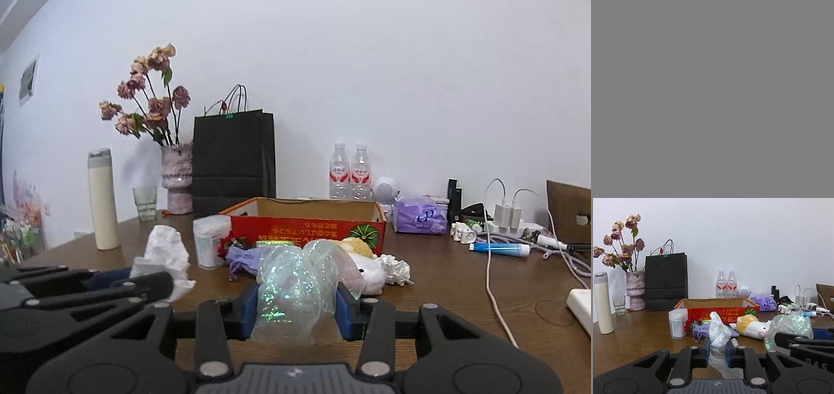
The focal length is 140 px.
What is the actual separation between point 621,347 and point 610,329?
6.09 inches

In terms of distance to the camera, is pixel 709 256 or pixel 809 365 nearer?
pixel 809 365

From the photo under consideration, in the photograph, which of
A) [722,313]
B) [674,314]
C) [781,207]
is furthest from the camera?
[781,207]

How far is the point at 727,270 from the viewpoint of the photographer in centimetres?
87.1

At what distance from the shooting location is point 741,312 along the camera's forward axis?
50.7 cm

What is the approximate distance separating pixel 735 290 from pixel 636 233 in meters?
0.65

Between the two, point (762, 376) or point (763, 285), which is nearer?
point (762, 376)

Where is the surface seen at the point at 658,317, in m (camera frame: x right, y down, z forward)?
(-0.264, 0.099, 0.621)

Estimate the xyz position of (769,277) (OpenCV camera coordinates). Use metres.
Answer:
(0.388, -0.134, 0.892)

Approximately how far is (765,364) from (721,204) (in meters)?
0.99

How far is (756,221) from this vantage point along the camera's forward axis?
83.5 centimetres

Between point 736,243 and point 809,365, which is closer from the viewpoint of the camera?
point 809,365

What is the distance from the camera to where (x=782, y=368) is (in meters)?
0.06

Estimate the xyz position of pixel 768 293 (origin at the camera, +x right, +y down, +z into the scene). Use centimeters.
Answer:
(38.0, -2.1, 90.6)

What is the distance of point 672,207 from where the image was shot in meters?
0.79

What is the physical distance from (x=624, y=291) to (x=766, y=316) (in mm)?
926

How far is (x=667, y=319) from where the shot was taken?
593 mm

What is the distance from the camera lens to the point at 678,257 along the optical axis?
2.413 feet

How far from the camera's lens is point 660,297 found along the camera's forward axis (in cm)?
75.0

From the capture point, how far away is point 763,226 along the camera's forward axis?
84.2 cm

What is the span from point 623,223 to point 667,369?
34.22 inches

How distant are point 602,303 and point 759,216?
1035mm

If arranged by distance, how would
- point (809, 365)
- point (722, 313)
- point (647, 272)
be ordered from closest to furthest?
point (809, 365)
point (722, 313)
point (647, 272)
